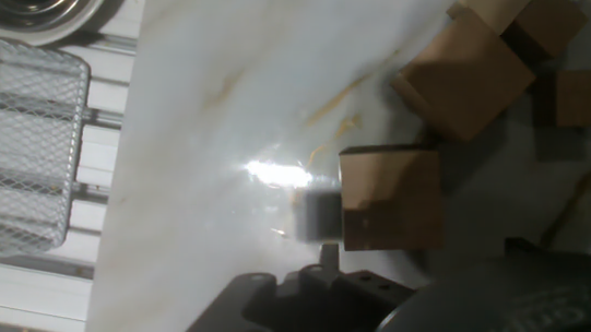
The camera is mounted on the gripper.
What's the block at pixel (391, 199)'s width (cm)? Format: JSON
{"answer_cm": 5}
